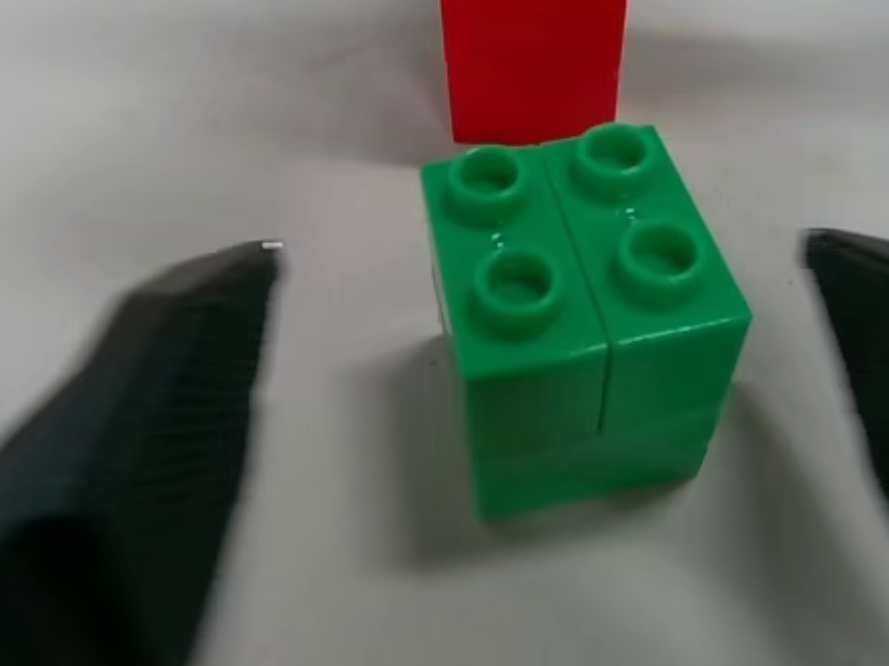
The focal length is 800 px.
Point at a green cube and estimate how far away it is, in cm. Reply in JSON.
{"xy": [667, 295], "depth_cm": 7.9}
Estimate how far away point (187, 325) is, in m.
0.074
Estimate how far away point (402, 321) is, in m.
0.117
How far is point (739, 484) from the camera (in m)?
0.099
